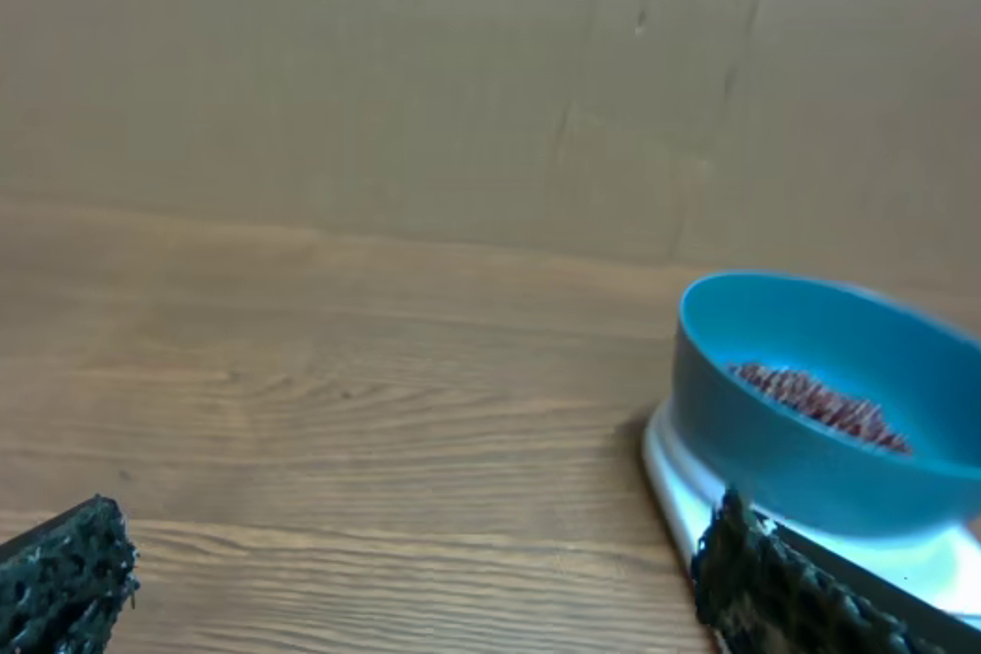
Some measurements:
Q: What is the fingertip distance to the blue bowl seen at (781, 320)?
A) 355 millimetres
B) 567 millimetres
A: A) 355 millimetres
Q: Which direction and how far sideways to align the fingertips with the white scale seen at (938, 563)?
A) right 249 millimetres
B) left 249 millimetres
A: A) right 249 millimetres
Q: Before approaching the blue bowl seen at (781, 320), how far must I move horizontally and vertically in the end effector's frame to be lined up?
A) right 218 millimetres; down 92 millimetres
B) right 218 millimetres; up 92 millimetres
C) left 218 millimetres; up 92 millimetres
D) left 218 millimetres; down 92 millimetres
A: A) right 218 millimetres; down 92 millimetres
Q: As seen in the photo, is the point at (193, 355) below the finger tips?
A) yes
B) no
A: B) no
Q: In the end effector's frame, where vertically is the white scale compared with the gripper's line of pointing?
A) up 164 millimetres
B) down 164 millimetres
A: B) down 164 millimetres
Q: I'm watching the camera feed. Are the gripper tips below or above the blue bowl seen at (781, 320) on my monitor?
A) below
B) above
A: A) below
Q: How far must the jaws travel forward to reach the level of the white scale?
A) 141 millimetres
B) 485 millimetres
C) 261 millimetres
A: A) 141 millimetres
